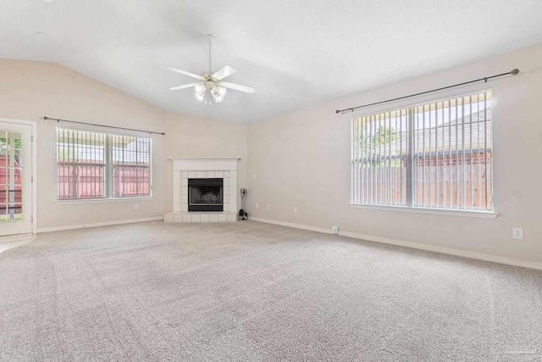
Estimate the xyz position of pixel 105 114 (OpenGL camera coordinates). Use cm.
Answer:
(-363, 145, -572)

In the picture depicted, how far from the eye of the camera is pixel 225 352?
59.4 inches

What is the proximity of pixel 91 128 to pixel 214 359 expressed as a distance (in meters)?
5.78

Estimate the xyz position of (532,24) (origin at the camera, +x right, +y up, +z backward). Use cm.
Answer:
(262, 157, -262)

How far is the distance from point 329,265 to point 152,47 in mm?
3965

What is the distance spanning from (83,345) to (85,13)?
12.6ft

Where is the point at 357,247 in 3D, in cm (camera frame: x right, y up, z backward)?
(130, -99, -391)

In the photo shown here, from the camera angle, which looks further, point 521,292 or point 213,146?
point 213,146

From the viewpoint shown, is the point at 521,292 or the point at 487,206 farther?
the point at 487,206

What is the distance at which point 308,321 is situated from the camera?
6.03 feet

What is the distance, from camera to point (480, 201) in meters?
3.35

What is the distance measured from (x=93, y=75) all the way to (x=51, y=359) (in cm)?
554

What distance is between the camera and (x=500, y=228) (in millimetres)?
3170

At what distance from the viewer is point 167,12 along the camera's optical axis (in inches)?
123

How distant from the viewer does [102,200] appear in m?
5.72

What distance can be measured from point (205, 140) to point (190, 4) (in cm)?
410

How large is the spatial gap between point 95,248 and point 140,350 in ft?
9.51

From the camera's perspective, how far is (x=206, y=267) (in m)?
3.00

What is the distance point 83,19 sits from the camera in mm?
3510

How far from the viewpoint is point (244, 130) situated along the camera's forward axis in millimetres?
6953

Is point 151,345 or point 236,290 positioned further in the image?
point 236,290

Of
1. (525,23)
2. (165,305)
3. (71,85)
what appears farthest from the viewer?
(71,85)

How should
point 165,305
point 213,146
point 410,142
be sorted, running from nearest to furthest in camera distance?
point 165,305 → point 410,142 → point 213,146
